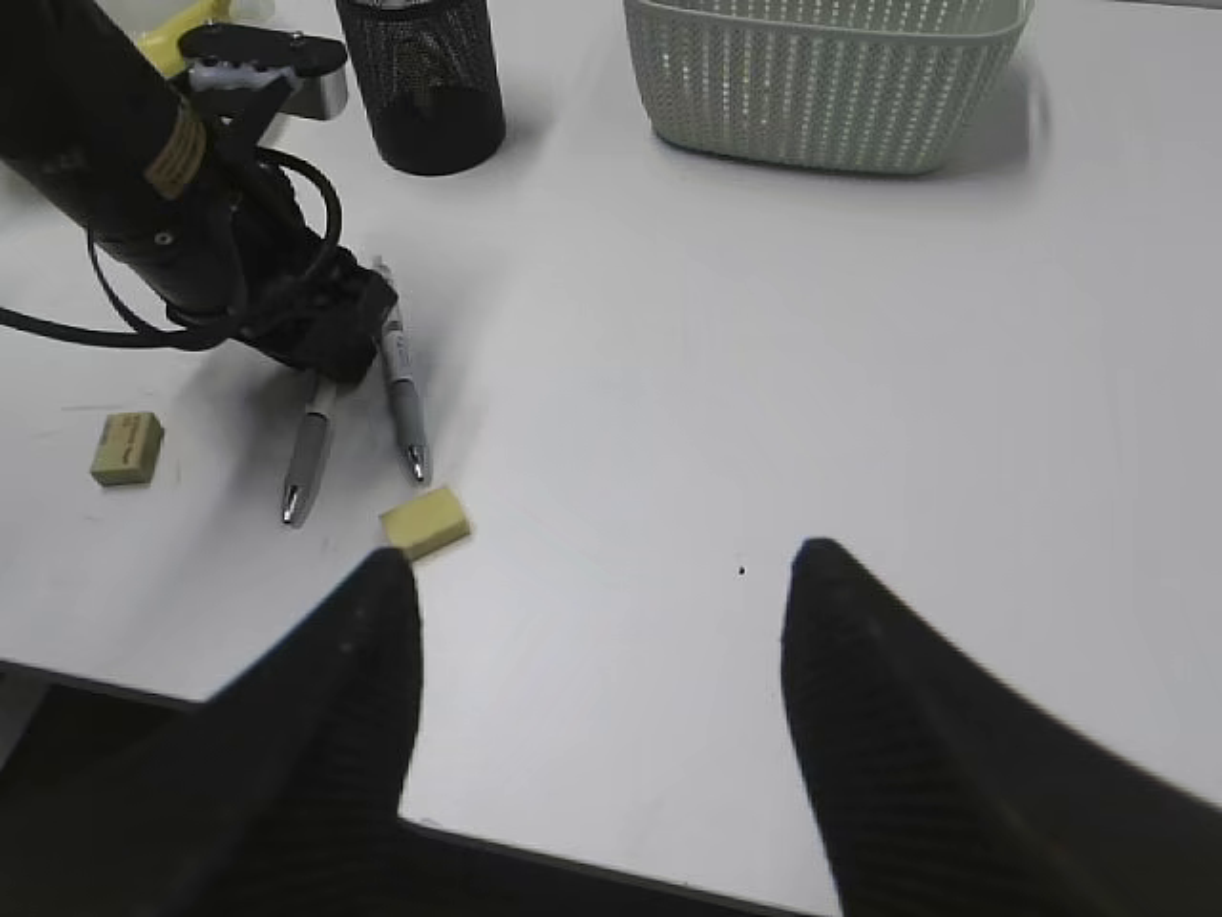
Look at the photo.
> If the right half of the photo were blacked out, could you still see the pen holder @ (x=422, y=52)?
yes
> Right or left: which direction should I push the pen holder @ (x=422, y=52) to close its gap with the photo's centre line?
right
